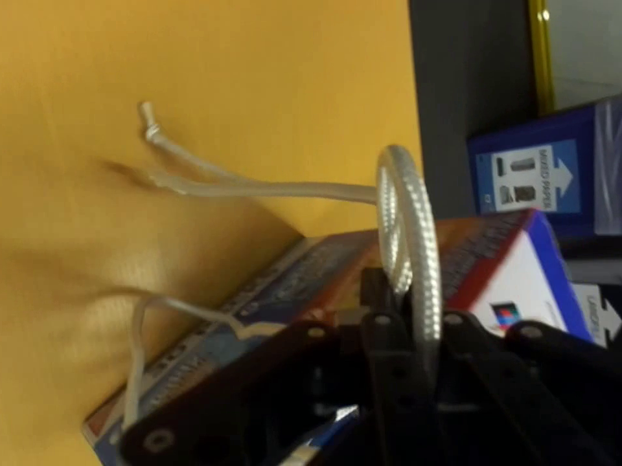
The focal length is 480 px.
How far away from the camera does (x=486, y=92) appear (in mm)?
2188

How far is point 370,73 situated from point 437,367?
1.374 ft

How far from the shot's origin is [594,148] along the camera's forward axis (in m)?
1.766

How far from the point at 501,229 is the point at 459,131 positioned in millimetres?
1962

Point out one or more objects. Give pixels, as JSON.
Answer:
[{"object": "ropes", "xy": [425, 265]}]

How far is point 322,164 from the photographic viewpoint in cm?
45.5

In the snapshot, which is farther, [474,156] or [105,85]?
[474,156]

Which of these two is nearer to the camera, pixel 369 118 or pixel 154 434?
pixel 154 434

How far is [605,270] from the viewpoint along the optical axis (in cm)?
178.9

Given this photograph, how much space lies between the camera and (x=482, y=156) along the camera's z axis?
2.122 meters

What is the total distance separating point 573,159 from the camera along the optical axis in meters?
1.833

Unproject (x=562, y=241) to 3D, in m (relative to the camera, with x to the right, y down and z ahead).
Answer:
(1.056, 0.034, 2.016)

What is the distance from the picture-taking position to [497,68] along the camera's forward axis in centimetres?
223.9

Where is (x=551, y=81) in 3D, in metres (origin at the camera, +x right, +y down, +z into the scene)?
(1.190, -0.755, 2.381)

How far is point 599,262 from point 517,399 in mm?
1999

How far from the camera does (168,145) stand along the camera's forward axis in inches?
14.74

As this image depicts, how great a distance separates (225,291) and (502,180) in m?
1.935

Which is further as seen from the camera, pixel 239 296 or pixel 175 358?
pixel 239 296
